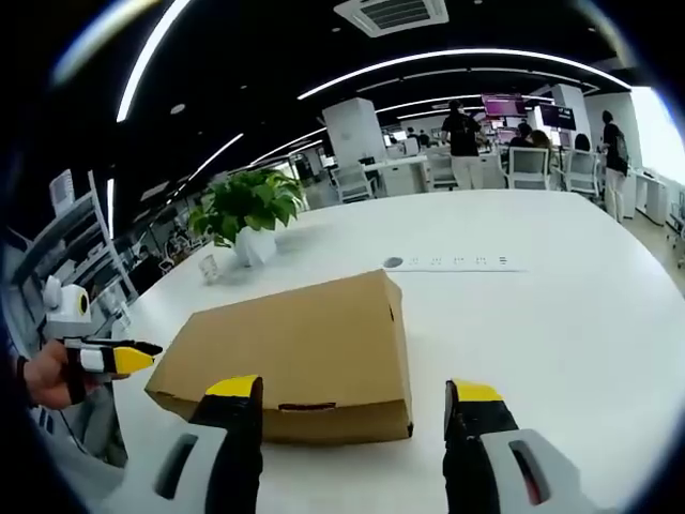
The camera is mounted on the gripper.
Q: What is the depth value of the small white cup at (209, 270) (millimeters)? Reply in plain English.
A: It's 665 mm away.
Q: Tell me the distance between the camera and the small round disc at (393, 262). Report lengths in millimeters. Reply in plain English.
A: Roughly 445 mm from the viewpoint.
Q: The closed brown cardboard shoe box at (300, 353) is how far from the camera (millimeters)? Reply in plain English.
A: It's about 165 mm away.
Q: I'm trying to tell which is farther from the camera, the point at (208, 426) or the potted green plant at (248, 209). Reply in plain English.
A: The potted green plant at (248, 209), it's more distant.
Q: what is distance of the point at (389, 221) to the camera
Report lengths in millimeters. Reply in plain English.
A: Somewhere near 681 mm.
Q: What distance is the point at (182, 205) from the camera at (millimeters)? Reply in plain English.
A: About 4485 mm from the camera.
